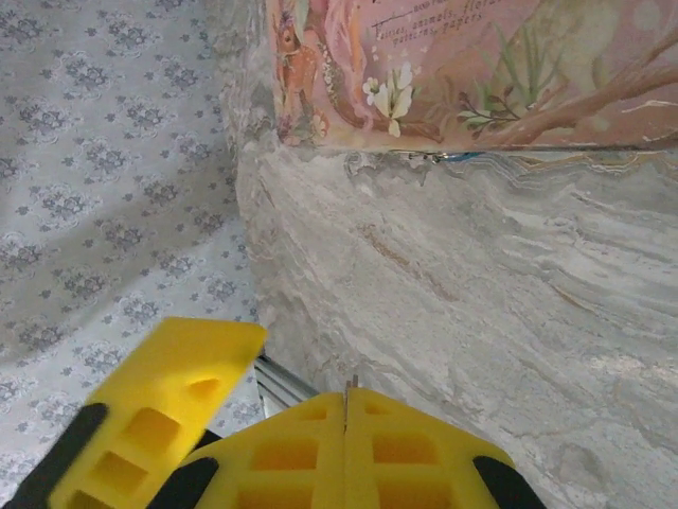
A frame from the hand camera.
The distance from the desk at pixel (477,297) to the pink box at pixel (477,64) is 17 centimetres.
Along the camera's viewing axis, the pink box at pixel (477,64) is 16 centimetres out.
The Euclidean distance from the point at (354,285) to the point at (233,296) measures 37 centimetres.
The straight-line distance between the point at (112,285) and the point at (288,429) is 64 centimetres.
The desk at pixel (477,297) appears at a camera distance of 29 centimetres.
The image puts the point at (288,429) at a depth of 7 centimetres.
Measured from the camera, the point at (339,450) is 7 centimetres away.
